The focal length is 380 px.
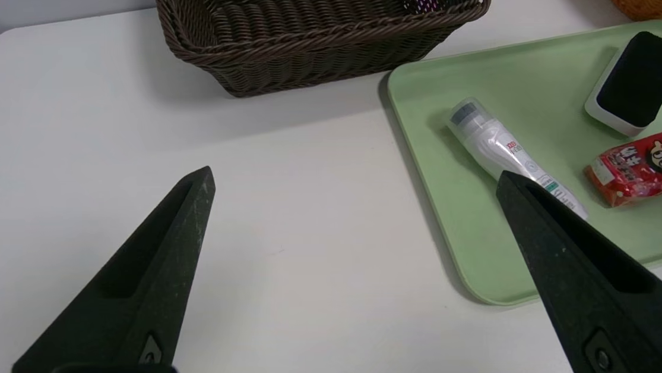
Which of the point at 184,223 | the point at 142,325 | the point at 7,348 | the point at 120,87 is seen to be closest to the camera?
the point at 142,325

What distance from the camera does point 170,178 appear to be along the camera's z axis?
370 millimetres

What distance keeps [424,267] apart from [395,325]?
0.057 meters

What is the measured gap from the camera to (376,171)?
0.381 meters

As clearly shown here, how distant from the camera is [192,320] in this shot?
1.029ft

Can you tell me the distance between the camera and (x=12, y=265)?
1.077 feet

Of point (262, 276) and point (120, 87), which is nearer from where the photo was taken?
point (262, 276)

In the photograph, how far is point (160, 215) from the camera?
9.6cm

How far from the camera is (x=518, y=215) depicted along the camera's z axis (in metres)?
0.112

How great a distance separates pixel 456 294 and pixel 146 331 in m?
0.303

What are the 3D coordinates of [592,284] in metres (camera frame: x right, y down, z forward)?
(0.055, 0.021, 0.080)

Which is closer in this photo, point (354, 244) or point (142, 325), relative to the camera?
point (142, 325)

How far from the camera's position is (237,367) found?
11.80 inches

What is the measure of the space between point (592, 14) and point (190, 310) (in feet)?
1.915

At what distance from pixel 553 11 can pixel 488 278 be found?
0.374m

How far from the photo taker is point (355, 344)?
1.018 ft

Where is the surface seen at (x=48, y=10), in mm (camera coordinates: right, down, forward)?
(-332, -207, 443)

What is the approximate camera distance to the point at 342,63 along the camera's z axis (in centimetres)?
39.4

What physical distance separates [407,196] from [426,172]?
0.032 m

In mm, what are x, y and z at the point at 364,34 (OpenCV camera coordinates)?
(28, -129, 327)

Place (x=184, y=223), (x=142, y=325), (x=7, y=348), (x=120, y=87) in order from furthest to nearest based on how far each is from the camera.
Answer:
(x=120, y=87) → (x=7, y=348) → (x=184, y=223) → (x=142, y=325)

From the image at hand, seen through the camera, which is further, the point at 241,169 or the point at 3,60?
the point at 3,60

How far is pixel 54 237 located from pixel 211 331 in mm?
172
